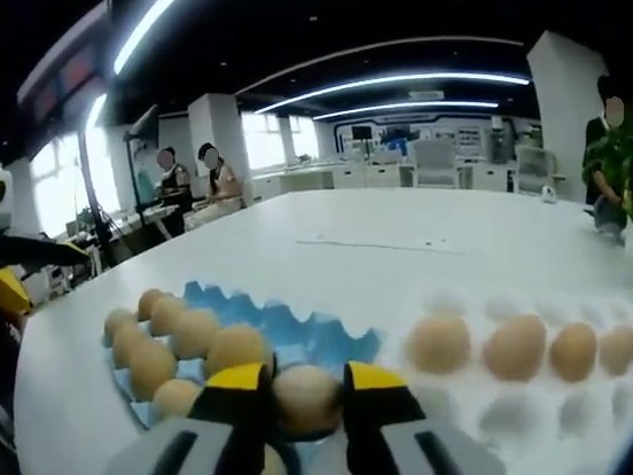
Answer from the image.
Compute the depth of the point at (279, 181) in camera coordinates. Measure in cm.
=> about 315.7 cm
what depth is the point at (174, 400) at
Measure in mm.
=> about 83 mm
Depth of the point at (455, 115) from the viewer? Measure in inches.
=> about 212.7 in
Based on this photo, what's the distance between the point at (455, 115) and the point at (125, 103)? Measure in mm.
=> about 7800 mm
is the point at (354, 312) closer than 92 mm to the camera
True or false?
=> false
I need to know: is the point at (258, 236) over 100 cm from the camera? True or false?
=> false
